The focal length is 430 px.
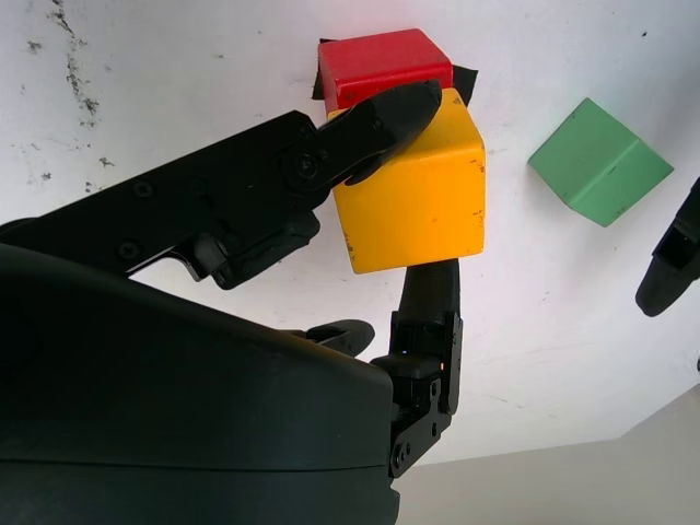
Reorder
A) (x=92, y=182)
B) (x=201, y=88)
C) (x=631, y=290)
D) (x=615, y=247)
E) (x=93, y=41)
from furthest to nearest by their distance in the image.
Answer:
(x=631, y=290) > (x=615, y=247) > (x=92, y=182) > (x=201, y=88) > (x=93, y=41)

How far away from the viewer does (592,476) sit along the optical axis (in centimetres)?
109.0

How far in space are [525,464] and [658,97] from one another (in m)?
0.985

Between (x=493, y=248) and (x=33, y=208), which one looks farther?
(x=493, y=248)

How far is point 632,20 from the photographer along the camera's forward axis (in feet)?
0.742

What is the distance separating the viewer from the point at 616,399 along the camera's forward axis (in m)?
0.700

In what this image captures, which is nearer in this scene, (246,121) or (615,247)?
(246,121)

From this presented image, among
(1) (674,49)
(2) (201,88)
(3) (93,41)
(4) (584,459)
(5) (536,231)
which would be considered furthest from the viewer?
(4) (584,459)

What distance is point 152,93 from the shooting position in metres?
0.198

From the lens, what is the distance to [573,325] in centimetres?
46.7

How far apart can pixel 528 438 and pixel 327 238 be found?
2.072 feet

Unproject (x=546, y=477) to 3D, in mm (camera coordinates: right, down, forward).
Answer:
(462, 527, 1052)

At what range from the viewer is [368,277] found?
328 mm

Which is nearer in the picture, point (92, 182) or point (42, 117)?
point (42, 117)

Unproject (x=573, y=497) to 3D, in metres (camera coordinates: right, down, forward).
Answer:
(0.526, 0.572, 1.043)

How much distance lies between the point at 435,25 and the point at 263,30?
82mm

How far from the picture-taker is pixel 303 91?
0.213m

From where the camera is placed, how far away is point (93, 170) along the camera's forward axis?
21.8 centimetres

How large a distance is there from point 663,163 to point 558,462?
1057mm

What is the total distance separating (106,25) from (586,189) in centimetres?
24.9

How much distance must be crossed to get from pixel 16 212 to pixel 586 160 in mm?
314

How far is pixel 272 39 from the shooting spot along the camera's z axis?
7.60 inches

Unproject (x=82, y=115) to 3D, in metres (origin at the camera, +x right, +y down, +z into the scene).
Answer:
(-0.129, -0.069, 0.198)
